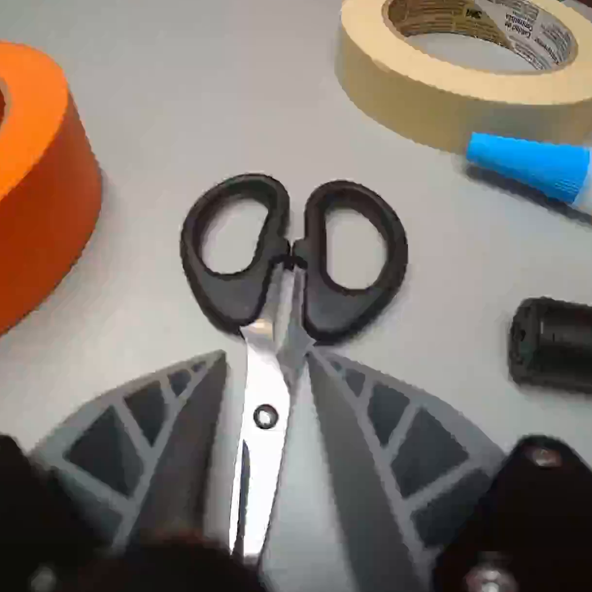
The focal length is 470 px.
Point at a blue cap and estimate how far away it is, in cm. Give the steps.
Location: (554, 168)
Edge pixels: (466, 156), (585, 176)
Size in the image = √((585 − 466)² + (176 − 156)²) = 121 px
Physical size ≈ 3.7 cm
Distance from the camera = focal length × physical size ÷ size in the image = 470 × 3.7 ÷ 121 = 14.4 cm
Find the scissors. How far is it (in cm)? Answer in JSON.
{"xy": [239, 302], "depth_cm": 12.3}
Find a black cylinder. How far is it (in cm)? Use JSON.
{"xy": [563, 346], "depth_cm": 10.2}
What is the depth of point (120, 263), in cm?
14.1
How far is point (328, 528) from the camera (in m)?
0.095
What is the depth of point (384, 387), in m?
0.095
